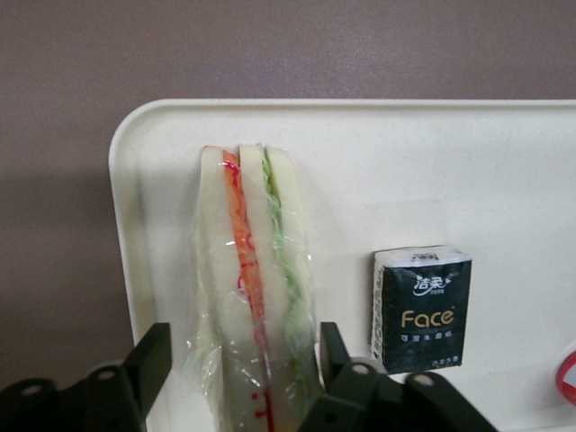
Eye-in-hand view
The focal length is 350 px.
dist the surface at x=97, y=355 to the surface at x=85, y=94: 15.7 cm
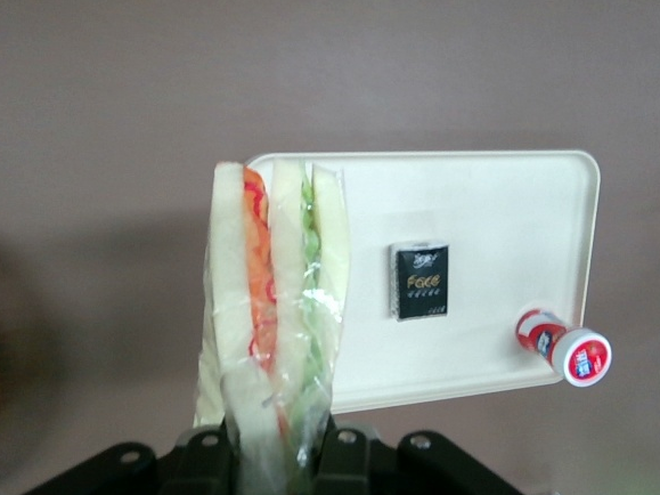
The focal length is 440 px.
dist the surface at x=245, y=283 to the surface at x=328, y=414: 4.6 cm
